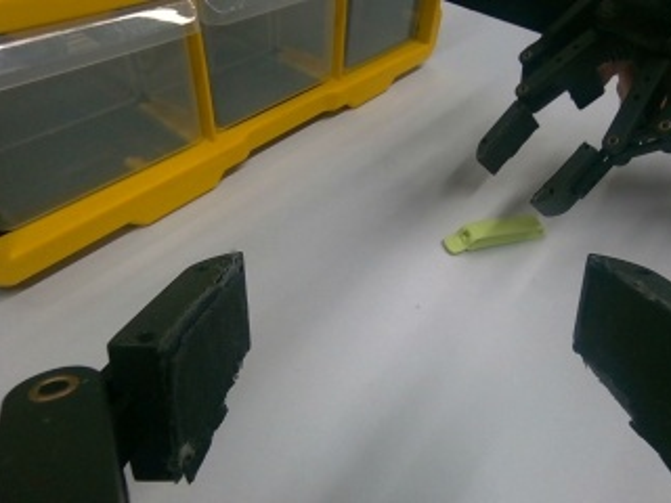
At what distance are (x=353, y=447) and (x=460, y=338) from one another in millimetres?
76

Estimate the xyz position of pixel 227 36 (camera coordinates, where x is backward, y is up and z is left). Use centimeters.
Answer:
(-25.5, 11.8, 5.9)

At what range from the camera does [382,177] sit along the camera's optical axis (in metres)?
0.31

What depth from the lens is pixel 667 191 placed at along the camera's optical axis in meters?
0.32

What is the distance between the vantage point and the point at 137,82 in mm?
230

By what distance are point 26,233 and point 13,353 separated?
55mm

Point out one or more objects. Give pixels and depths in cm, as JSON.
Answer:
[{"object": "green strip", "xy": [493, 231], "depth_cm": 26.3}]

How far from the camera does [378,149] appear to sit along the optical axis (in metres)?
0.33

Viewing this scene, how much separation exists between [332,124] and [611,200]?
212mm

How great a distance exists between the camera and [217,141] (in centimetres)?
28.4

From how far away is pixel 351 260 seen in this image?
255mm

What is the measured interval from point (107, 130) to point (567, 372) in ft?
0.83

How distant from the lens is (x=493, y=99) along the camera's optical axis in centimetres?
39.7

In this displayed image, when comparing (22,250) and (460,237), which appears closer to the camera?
(22,250)

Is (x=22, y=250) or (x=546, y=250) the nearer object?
(x=22, y=250)

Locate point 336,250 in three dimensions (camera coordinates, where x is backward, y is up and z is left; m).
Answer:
(-0.260, 0.001, -0.001)

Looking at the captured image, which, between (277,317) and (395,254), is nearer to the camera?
(277,317)

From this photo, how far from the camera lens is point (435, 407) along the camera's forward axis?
7.80 inches
